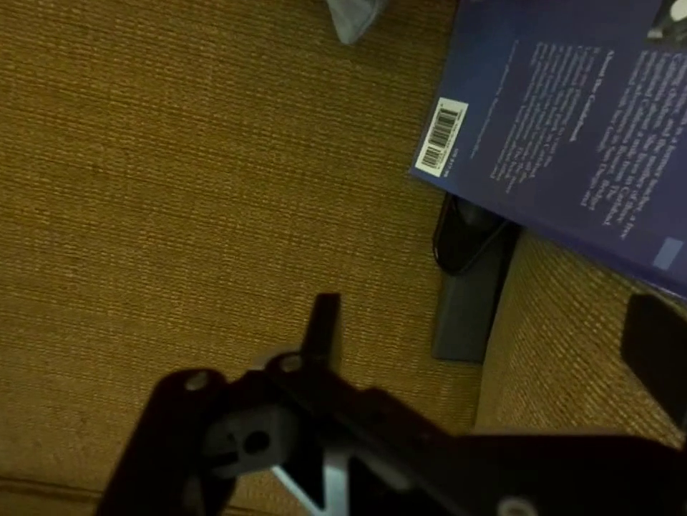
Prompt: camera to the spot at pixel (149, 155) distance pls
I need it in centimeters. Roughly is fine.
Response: 40cm

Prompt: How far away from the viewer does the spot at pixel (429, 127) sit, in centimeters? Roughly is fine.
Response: 37cm

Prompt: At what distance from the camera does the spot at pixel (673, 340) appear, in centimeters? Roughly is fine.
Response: 13cm

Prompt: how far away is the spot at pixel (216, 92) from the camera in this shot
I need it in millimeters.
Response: 377mm

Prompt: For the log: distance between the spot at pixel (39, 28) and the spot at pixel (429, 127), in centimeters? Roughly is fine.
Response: 27cm

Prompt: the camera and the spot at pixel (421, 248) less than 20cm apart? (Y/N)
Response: N

